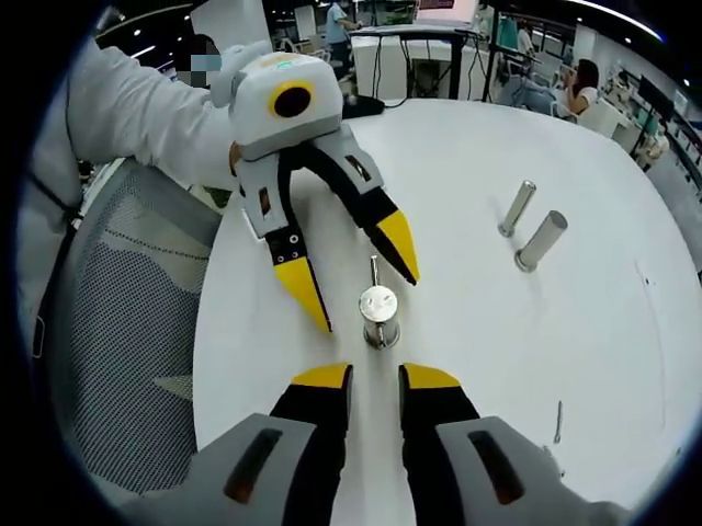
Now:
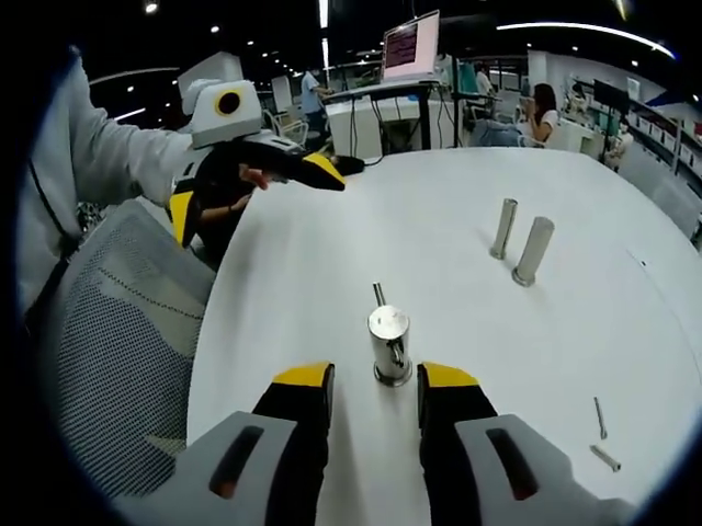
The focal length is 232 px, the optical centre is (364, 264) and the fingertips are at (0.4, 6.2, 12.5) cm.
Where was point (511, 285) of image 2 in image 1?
[512, 268]
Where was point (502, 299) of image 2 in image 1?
[500, 285]
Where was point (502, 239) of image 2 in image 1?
[513, 217]
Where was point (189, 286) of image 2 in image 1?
[192, 230]
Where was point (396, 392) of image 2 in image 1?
[381, 354]
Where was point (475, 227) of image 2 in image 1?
[489, 198]
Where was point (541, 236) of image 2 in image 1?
[551, 231]
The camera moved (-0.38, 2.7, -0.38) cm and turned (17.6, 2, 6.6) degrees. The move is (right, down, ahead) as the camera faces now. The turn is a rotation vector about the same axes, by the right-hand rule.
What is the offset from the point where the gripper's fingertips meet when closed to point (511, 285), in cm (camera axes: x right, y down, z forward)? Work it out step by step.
Same point in image 1: (512, 268)
Lens distortion: too large to triangulate
Depth by eye ≈ 18.2 cm
Right of the camera ≈ 13.5 cm
Down from the camera ≈ 1.9 cm
Offset = (right, down, depth) - fingertips = (13.5, 1.9, 18.2) - (0.4, 6.2, 12.5) = (13.1, -4.3, 5.7) cm
Is that point where the fingertips would close? no
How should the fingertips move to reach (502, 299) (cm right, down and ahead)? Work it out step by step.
Same point in image 1: (500, 285)
Lens distortion: too large to triangulate
Depth by eye ≈ 17.3 cm
Right of the camera ≈ 11.9 cm
Down from the camera ≈ 3.0 cm
Offset = (right, down, depth) - fingertips = (11.9, 3.0, 17.3) - (0.4, 6.2, 12.5) = (11.5, -3.2, 4.8) cm
Is that point where the fingertips would close? no
